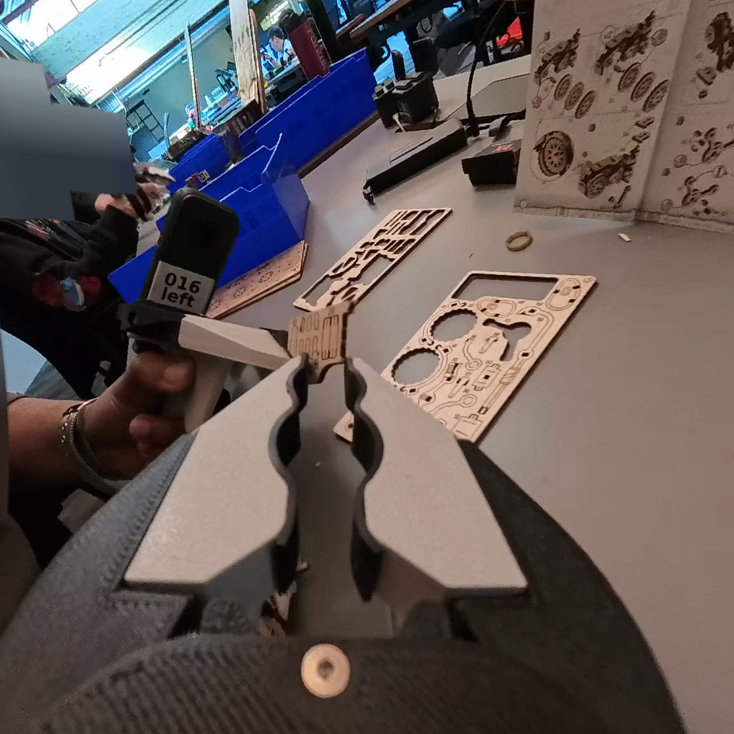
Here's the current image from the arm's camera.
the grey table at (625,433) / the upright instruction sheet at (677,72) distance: 20.0 centimeters
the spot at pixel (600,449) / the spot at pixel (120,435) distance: 26.9 centimeters
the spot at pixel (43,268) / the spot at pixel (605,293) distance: 107.9 centimeters
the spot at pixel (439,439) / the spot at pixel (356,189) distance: 59.4 centimeters
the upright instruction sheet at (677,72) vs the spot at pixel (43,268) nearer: The upright instruction sheet at (677,72)
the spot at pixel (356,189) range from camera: 61.7 centimeters
